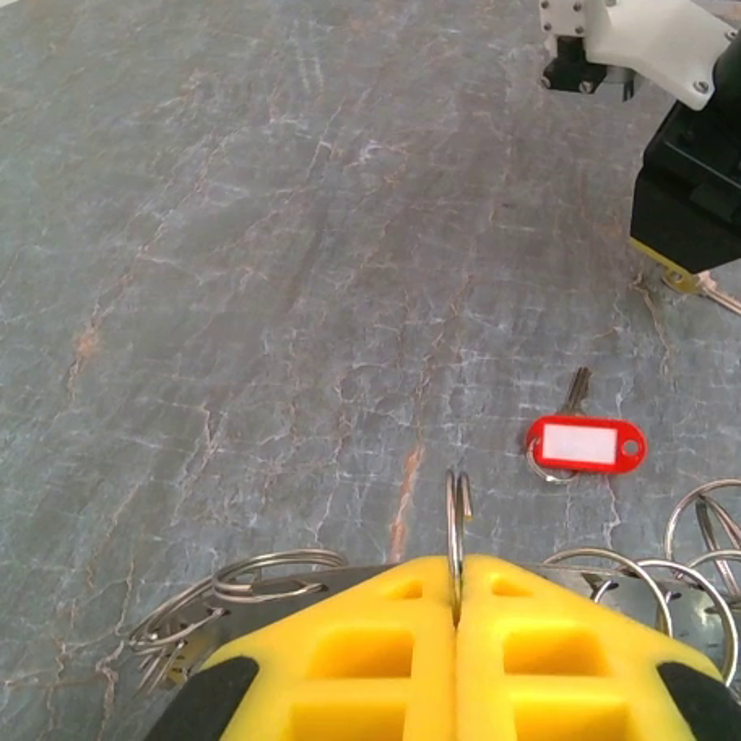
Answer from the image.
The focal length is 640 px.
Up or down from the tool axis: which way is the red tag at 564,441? down
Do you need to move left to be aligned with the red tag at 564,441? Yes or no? no
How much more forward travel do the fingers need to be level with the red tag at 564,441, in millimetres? about 155 mm
